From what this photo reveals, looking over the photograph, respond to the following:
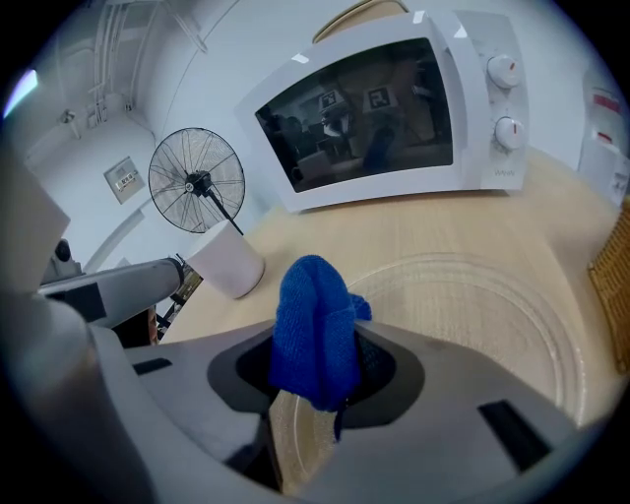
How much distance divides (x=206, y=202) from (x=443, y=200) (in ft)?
4.563

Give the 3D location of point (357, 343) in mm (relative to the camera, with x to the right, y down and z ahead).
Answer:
(25, 59, 81)

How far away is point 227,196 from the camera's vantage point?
44.09 inches

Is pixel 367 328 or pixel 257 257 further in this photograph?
pixel 257 257

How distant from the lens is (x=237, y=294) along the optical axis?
195mm

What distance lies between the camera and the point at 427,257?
0.132 meters

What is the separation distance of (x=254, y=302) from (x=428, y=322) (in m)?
0.194

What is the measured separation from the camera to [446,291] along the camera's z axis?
0.331 ft

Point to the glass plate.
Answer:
(491, 305)

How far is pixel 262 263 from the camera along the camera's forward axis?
0.737ft

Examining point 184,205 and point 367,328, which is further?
point 184,205

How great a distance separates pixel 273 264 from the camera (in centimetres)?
23.2

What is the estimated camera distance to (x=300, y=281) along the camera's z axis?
0.305 feet

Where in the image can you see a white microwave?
(383,109)

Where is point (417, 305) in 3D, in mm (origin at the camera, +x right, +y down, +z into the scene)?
(83, 48, 105)

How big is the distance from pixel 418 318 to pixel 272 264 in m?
0.206

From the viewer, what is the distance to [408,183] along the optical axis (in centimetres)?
19.2

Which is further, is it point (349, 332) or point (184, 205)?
point (184, 205)

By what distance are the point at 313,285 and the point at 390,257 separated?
10.2 centimetres
